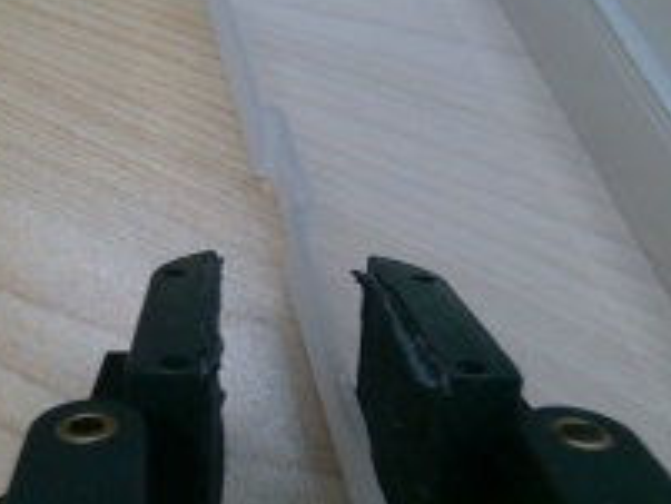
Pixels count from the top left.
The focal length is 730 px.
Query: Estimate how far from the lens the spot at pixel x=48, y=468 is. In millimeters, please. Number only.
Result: 61
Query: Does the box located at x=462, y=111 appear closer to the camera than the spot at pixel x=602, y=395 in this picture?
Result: nope
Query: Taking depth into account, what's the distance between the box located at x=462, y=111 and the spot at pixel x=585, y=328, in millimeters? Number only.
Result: 53
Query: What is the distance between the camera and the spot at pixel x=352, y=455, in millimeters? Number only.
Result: 118
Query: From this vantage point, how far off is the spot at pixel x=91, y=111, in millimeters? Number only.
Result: 148
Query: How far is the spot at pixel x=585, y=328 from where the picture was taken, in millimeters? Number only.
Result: 137
